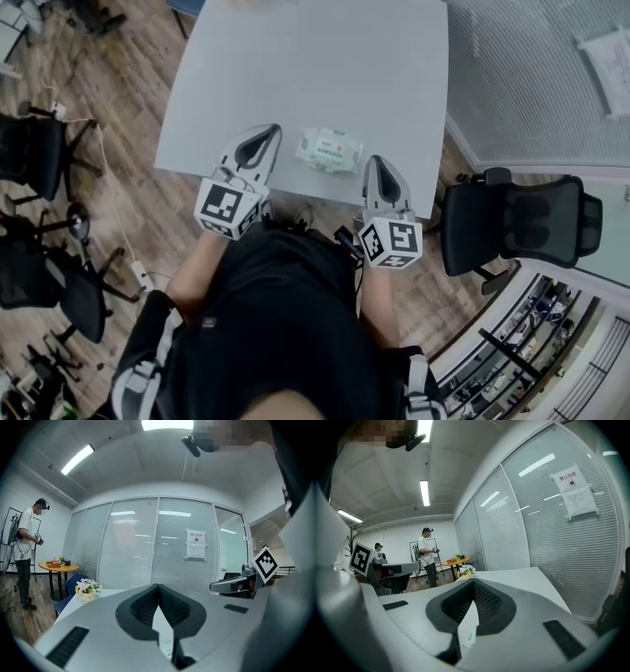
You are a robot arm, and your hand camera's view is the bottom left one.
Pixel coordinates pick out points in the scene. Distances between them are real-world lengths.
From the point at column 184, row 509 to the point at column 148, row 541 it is 3.0 feet.
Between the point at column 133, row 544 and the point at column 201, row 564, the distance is 3.9 feet.
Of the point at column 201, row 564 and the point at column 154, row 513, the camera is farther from the point at column 154, row 513.
